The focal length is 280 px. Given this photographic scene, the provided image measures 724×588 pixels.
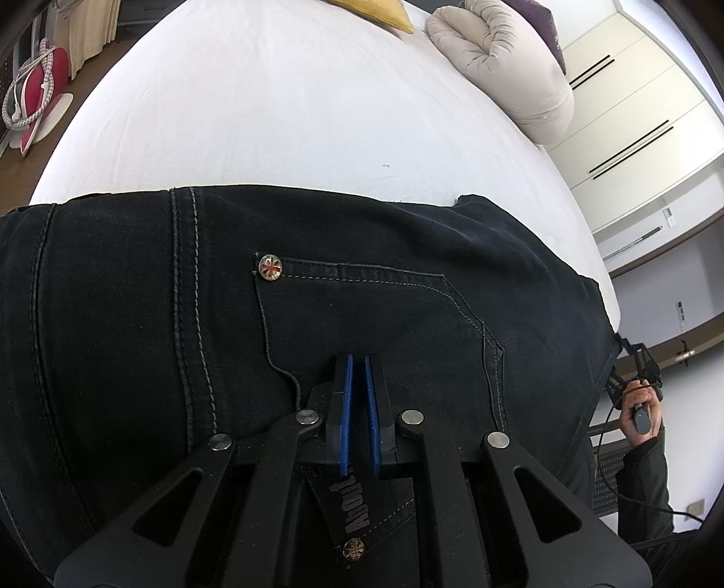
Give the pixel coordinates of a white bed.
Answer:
(271,113)

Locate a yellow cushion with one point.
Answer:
[380,9]

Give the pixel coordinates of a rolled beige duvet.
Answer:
[502,59]

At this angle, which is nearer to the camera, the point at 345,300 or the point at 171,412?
the point at 171,412

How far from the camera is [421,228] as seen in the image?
0.161m

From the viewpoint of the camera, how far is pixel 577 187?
1687mm

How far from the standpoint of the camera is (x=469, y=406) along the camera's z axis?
0.462 ft

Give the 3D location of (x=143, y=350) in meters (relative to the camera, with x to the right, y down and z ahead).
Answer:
(-0.073, 0.020, 0.075)

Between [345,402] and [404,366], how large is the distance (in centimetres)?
5.2

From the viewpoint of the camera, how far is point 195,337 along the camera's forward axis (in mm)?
88

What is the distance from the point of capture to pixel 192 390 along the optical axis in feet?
0.265

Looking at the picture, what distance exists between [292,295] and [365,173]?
0.123 m

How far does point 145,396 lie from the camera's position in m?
0.070

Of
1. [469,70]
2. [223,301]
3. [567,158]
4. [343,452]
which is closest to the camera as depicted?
[343,452]

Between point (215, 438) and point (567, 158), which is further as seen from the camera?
point (567, 158)

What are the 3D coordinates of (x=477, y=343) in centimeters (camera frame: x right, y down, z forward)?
(7.7, 3.2, 16.1)

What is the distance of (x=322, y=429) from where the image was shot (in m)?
0.076

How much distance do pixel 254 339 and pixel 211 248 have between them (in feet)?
0.132

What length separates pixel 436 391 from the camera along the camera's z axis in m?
0.135
